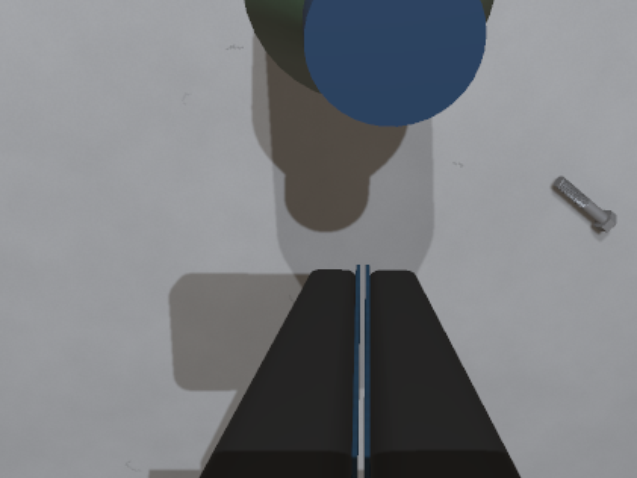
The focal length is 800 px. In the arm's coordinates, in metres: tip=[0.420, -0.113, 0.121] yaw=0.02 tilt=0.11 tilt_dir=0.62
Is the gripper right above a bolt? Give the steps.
Bolt: pixel (587, 204)
Where the gripper would land: (321, 16)
Error right in the picture ≈ 0.102 m
Error up in the picture ≈ -0.073 m
Picture right, in the arm's axes = (cos(yaw), sin(yaw)) = (cos(0.02), sin(0.02)) = (1.000, 0.020)
Picture up, in the arm's axes = (-sin(yaw), cos(yaw)) = (-0.020, 1.000)
Move = error right × picture right + error up × picture up = 0.102 × (1.000, 0.020) + (-0.073) × (-0.020, 1.000) = (0.103, -0.071) m
Target = tip + move = (0.420, -0.113) + (0.103, -0.071) = (0.523, -0.184) m
Distance to move = √(0.103² + (-0.071)²) = 0.125 m
Lined up (within 0.02 m)? 0.125 ≥ 0.02, so no
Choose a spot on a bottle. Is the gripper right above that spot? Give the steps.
Bottle: pixel (374, 21)
Where the gripper would land: (321, 16)
Error right in the picture ≈ 0.004 m
Error up in the picture ≈ 0.037 m
Picture right, in the arm's axes = (cos(yaw), sin(yaw)) = (cos(0.02), sin(0.02)) = (1.000, 0.020)
Picture up, in the arm's axes = (-sin(yaw), cos(yaw)) = (-0.020, 1.000)
Move = error right × picture right + error up × picture up = 0.004 × (1.000, 0.020) + 0.037 × (-0.020, 1.000) = (0.003, 0.037) m
Target = tip + move = (0.420, -0.113) + (0.003, 0.037) = (0.423, -0.076) m
Distance to move = √(0.003² + 0.037²) = 0.037 m
Lined up (within 0.02 m)? 0.037 ≥ 0.02, so no
